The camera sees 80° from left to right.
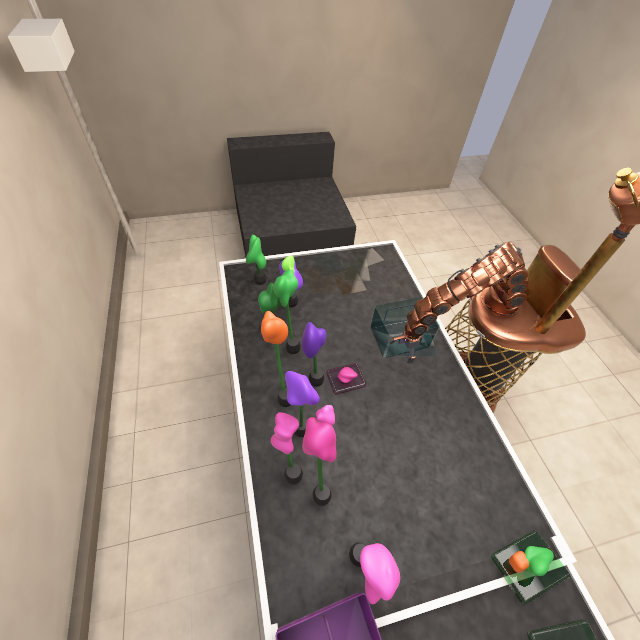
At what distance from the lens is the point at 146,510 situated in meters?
2.04

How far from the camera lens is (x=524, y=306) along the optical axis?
5.897ft

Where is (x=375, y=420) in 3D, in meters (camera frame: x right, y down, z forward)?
(0.244, 0.443, 1.667)

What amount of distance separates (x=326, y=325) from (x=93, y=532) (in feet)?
5.17

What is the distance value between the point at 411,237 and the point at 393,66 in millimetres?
1422

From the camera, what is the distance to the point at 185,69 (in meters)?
2.79

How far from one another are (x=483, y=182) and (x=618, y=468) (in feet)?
10.44

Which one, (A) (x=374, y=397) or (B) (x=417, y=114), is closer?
(A) (x=374, y=397)

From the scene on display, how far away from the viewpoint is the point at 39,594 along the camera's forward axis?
4.923ft

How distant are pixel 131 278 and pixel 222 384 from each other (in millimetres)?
1310

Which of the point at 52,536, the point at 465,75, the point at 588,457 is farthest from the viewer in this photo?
the point at 465,75

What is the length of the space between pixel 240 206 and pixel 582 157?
111.48 inches

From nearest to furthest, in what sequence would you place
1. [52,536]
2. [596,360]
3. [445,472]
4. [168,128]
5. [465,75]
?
[445,472], [52,536], [596,360], [168,128], [465,75]

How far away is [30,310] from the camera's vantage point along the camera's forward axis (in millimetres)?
1760

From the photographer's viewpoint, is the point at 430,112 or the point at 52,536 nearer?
the point at 52,536

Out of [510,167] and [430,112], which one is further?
[510,167]

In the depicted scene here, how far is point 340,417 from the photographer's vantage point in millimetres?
1667

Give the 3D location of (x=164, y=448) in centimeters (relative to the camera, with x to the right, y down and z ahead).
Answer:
(-92.6, 76.5, 225.5)

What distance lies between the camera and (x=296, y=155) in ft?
10.70

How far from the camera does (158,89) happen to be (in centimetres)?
284.0

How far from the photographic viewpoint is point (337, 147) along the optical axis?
354.1 cm

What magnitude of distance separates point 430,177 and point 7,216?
366.2 centimetres

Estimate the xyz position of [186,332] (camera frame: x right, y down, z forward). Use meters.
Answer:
(-0.986, 0.092, 2.795)
